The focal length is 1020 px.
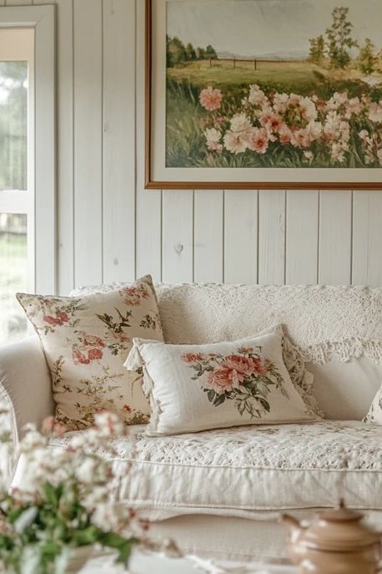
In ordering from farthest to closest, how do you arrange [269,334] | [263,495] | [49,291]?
[49,291] → [269,334] → [263,495]

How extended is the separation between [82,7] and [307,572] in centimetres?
285

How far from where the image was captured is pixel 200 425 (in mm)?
3140

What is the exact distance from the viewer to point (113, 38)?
400 cm

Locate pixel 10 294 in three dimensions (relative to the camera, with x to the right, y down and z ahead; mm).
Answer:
(-753, 31, 4272)

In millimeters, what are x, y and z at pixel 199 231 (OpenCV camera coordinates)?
(34, -214, 3990)

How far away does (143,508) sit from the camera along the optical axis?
2.90 meters

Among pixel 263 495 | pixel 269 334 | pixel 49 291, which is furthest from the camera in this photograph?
pixel 49 291

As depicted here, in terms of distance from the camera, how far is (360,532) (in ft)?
5.61

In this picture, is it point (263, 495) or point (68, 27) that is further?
point (68, 27)

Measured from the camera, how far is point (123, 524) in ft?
5.67

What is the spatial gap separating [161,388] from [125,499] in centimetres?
42

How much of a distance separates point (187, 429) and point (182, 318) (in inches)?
24.4

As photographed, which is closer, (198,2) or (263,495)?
(263,495)

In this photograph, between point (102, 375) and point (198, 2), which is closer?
point (102, 375)

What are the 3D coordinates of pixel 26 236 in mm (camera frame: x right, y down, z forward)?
(-678, -209, 4222)

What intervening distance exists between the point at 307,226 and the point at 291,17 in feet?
2.55

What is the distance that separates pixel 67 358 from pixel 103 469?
1555mm

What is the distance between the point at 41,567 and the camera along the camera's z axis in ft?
5.46

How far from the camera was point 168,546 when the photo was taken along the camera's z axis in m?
1.98

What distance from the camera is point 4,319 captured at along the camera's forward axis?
169 inches

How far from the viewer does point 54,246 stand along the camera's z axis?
13.4 ft

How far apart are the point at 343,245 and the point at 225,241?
1.48ft
